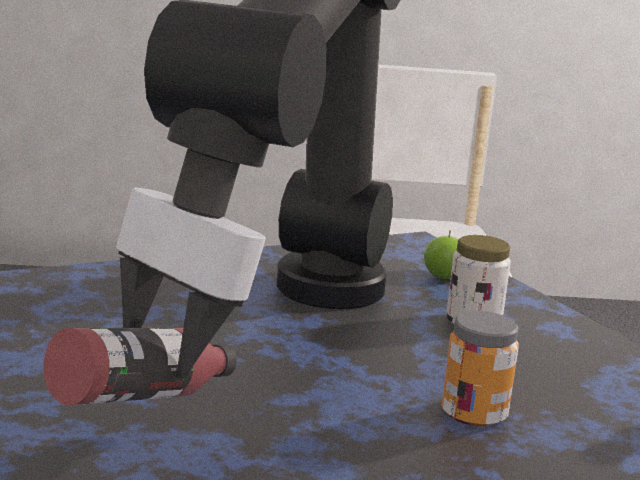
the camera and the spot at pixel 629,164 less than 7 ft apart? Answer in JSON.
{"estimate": false}
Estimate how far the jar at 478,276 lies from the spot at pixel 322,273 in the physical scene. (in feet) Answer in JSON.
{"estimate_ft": 0.7}
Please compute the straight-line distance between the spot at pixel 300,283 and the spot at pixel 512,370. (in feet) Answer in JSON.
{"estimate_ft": 1.2}
